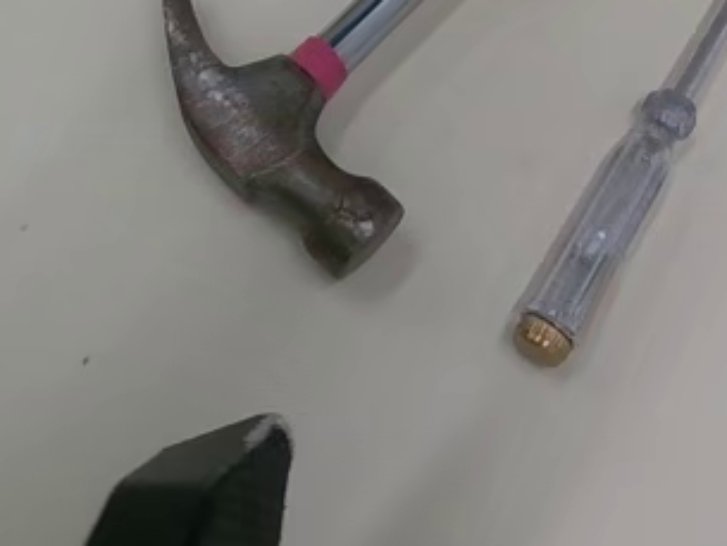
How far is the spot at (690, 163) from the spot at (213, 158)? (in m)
roughly 0.106 m
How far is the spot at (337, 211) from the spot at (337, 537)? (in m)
roughly 0.066 m
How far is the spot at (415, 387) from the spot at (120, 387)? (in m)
roughly 0.060 m
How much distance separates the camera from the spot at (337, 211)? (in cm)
roughly 19.0 cm
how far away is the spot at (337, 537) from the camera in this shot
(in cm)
roughly 18.9 cm
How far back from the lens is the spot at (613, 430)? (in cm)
roughly 19.7 cm
